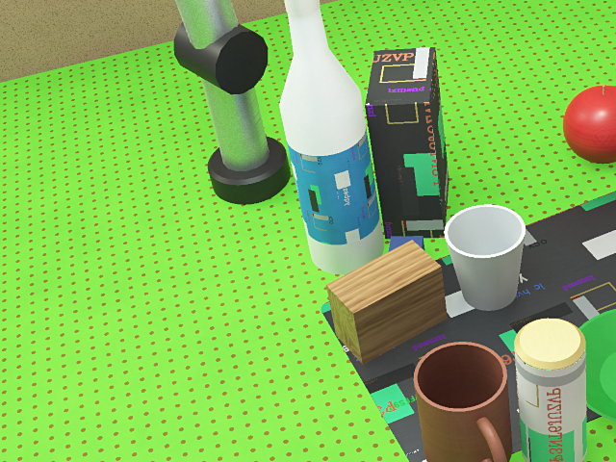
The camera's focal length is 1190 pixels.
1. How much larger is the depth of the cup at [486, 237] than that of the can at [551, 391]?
It's 233 mm deeper.
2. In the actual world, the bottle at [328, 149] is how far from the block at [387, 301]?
Somewhere around 149 mm.
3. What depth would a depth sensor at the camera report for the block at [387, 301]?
I'd say 1064 mm.
